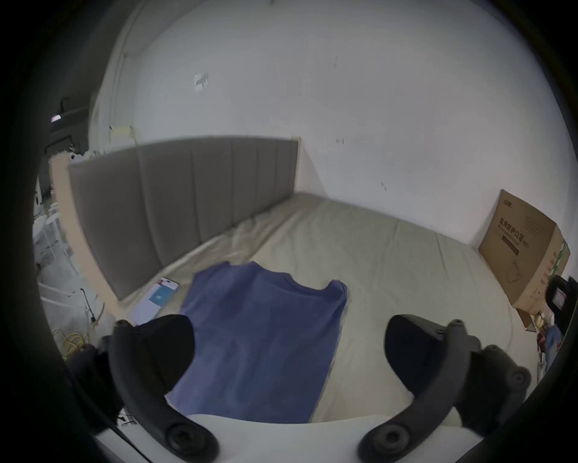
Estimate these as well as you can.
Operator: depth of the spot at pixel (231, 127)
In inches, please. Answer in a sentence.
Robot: Seen from the camera, the spot at pixel (231, 127) lies at a depth of 46.1 in.
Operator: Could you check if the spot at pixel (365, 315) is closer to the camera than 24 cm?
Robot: no
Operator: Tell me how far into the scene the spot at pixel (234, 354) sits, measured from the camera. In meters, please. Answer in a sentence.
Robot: The camera sees the spot at pixel (234, 354) at a depth of 0.237 m.
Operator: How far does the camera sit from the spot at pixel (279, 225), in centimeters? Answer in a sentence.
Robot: Along the camera's viewing axis, the spot at pixel (279, 225) is 64.1 cm out.
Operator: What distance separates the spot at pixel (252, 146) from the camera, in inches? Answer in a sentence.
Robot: From the lens, the spot at pixel (252, 146) is about 23.4 in away.
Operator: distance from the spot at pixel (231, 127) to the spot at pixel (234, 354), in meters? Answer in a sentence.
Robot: As the crow flies, the spot at pixel (231, 127) to the spot at pixel (234, 354) is 1.464 m.
